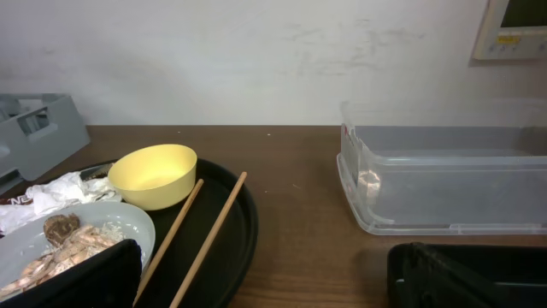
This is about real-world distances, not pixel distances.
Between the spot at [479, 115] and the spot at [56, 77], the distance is 85 centimetres.
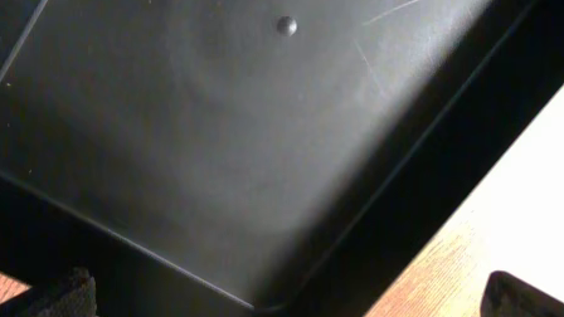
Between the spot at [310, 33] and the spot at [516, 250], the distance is 17 centimetres.
